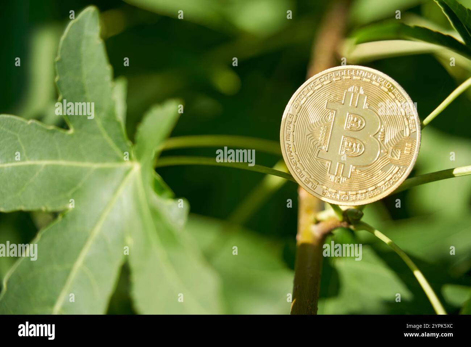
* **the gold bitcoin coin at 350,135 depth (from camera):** 186 millimetres
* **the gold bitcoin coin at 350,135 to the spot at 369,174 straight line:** 12 millimetres
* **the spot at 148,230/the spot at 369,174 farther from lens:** the spot at 148,230
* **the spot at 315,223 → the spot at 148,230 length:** 57 millimetres
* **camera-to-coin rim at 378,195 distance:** 180 millimetres
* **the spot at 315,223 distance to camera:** 196 millimetres
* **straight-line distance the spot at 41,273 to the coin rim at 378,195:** 108 millimetres
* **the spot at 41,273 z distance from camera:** 208 millimetres
